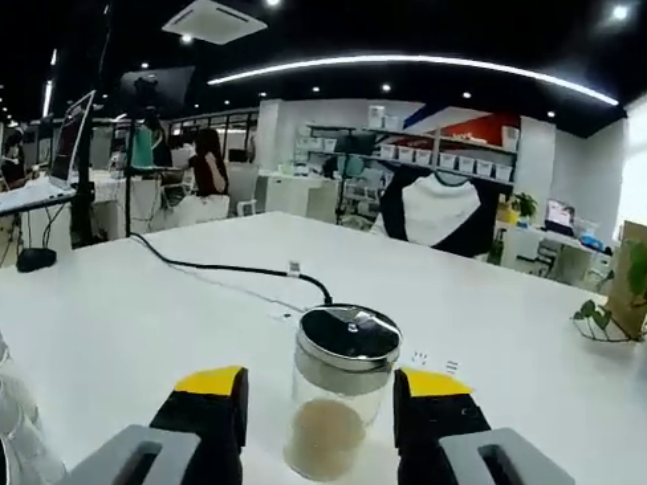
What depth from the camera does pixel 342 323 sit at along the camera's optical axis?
14.1cm

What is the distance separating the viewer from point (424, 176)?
3.286 feet

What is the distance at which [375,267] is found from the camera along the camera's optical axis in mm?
602

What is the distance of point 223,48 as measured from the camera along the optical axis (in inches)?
130.42

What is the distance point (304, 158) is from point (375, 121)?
1568 millimetres

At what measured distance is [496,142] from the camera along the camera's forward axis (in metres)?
3.84

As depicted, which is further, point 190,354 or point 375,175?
point 375,175

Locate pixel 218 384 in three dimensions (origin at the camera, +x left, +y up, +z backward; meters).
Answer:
(0.035, -0.047, -0.079)

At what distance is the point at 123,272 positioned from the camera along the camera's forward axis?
1.296 feet

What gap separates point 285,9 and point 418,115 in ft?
10.19

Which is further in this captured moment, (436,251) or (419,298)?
(436,251)

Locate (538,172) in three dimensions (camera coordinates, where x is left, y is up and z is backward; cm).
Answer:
(-347.0, 113.0, -343.1)

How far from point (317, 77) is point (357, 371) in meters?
5.79

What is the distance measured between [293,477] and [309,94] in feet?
19.54

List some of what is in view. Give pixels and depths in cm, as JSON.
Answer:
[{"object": "seasoning bottle", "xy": [334, 392], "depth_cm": 12.3}]

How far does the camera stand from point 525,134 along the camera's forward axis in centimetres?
348.2

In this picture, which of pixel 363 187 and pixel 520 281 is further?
pixel 363 187

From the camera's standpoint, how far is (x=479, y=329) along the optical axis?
371 millimetres
